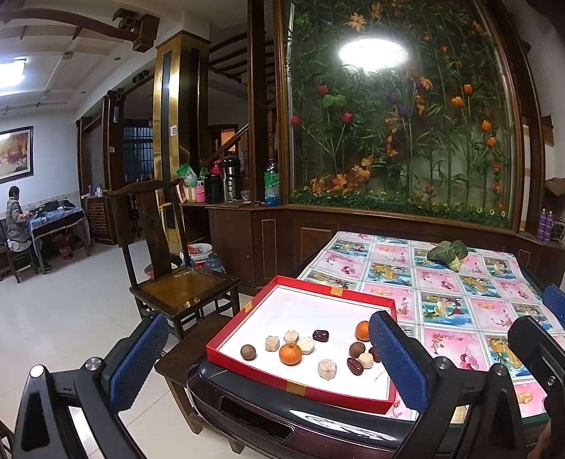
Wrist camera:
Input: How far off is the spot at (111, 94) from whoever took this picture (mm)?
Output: 2489 mm
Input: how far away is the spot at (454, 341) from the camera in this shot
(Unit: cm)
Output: 31.8 cm
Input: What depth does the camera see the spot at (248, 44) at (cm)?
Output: 152.7 cm
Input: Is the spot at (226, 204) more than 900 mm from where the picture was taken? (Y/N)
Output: Y
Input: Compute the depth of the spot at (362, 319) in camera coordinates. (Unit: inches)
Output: 16.1 in
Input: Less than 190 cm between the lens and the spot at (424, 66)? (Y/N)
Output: Y
